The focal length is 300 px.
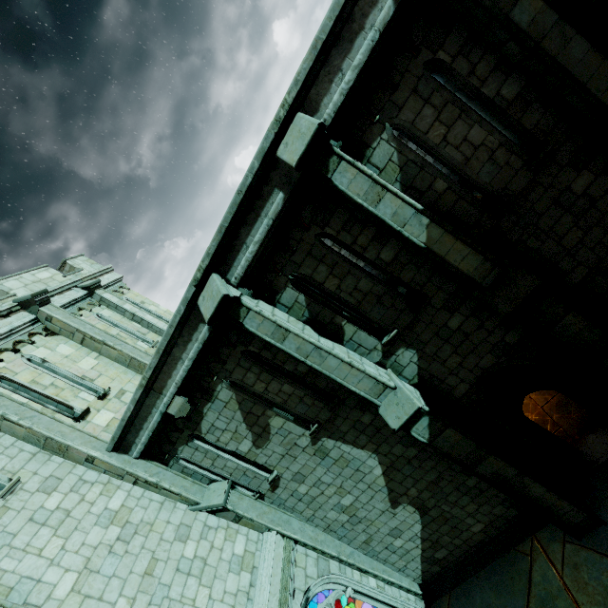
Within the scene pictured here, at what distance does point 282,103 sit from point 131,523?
372 inches

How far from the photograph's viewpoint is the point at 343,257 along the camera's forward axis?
6.13m

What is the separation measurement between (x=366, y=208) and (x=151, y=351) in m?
10.6

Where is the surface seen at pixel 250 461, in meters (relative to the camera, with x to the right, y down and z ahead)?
(-1.45, 4.24, 8.20)

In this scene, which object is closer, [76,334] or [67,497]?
[67,497]

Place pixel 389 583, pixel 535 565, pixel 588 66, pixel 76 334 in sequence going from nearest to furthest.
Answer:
pixel 588 66
pixel 535 565
pixel 389 583
pixel 76 334

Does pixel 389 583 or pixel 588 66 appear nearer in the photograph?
pixel 588 66

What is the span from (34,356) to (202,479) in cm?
639

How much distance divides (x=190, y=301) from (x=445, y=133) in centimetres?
564

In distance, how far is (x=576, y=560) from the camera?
270 inches

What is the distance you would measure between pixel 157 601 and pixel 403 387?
6745 millimetres

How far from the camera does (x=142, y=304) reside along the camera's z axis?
46.9 feet

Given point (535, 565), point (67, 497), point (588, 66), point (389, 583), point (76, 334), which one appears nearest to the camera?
point (588, 66)

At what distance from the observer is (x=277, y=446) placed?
7.97 m

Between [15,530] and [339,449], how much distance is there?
7017 millimetres

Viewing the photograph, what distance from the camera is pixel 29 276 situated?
37.8 feet

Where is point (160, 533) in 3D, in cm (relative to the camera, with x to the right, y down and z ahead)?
(-344, 549, 727)

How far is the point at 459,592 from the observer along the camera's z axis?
8.60 meters

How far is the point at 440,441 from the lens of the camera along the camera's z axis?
662 cm

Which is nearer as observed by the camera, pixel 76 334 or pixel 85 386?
pixel 85 386

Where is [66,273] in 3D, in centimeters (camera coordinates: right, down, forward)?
(-1064, -138, 1359)

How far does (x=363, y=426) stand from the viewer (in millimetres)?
7570

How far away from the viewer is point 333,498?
8.45m
